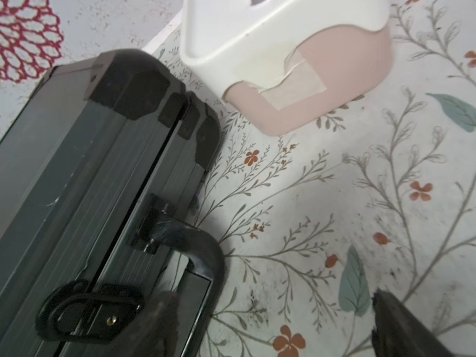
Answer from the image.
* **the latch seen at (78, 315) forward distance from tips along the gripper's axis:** 0.038 metres
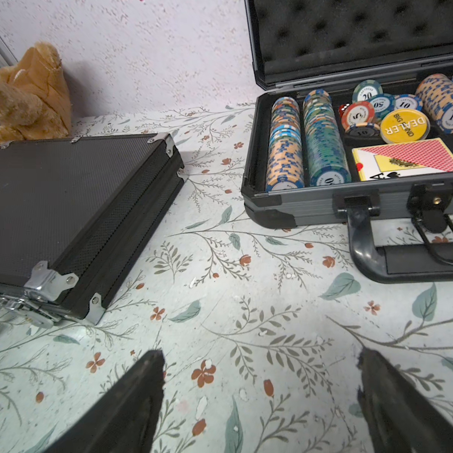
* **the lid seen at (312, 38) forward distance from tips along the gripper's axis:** 0.357 metres
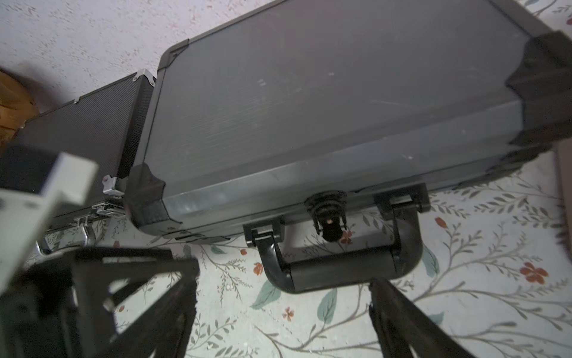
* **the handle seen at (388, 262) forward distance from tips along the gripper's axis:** 0.056 metres
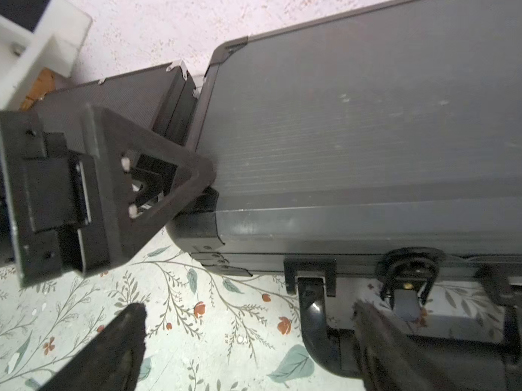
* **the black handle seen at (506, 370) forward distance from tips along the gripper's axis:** 0.019 metres
